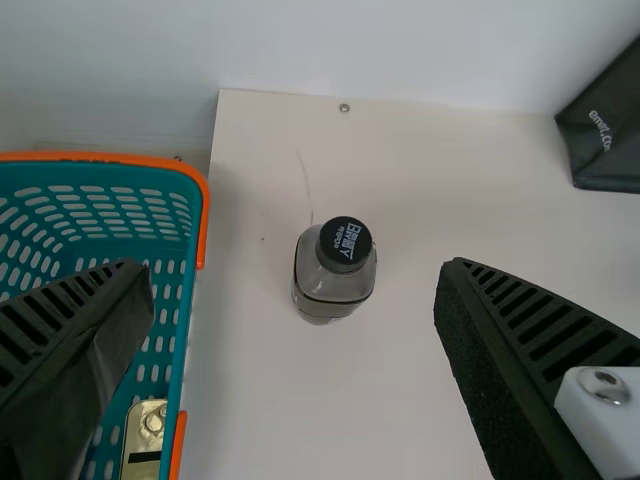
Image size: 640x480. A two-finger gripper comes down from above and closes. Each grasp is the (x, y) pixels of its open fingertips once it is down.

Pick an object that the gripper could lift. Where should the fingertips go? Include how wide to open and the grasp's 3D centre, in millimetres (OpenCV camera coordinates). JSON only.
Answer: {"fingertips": [[283, 253], [393, 258]], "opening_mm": 87, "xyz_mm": [15, 17, 304]}

